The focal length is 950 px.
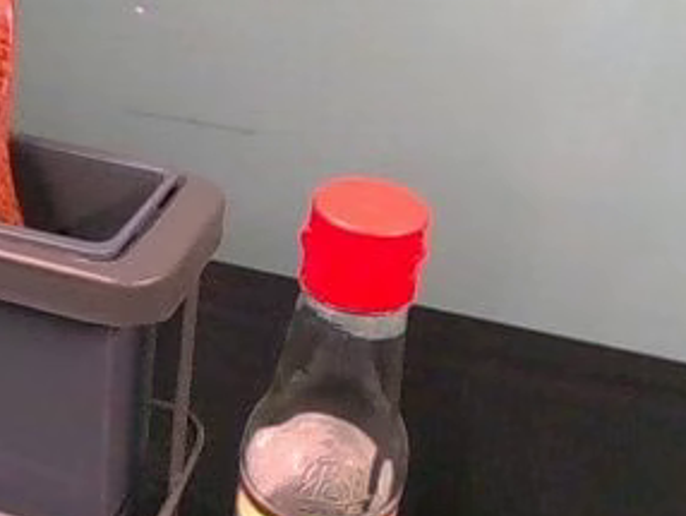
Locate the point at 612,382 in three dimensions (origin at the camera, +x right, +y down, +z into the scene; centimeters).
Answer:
(13.3, 6.2, 48.4)

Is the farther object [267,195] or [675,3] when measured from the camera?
[267,195]

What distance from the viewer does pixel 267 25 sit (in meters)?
0.765

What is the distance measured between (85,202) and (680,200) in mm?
642

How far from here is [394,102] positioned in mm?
782

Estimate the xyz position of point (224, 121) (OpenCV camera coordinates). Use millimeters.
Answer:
(-104, -118, 811)

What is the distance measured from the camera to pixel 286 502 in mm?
248

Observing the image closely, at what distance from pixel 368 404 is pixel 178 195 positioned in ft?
0.235

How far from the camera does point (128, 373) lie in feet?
0.736

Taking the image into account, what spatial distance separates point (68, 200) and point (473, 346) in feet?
0.945

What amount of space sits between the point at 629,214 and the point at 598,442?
401 millimetres

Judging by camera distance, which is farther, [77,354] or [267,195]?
[267,195]

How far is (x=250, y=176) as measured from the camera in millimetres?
834

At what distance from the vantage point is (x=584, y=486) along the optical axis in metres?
0.412

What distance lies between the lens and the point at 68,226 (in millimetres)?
252

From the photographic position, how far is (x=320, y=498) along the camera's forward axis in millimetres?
246

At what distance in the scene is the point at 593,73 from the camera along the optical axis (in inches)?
29.57

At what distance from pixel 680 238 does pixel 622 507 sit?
1.480 ft

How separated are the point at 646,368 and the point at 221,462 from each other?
0.771 ft

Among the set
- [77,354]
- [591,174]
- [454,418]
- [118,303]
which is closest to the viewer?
[118,303]

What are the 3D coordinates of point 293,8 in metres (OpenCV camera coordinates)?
(-0.041, -0.199, 0.756)

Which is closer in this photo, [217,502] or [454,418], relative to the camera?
[217,502]

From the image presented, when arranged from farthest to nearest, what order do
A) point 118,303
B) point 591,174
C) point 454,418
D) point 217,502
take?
point 591,174
point 454,418
point 217,502
point 118,303
